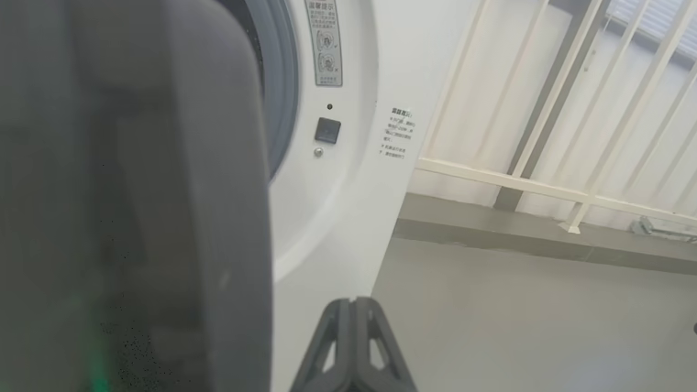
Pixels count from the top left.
Measured from the camera, the white railing at pixel (602, 94) is 4.4 feet away.
From where the picture was taken, the spot at (550, 161) is about 4.8 feet away.
From the lens, the spot at (480, 163) is about 4.8 feet away.
Given the spot at (625, 117) and the spot at (305, 111), the farther one from the lens is the spot at (625, 117).
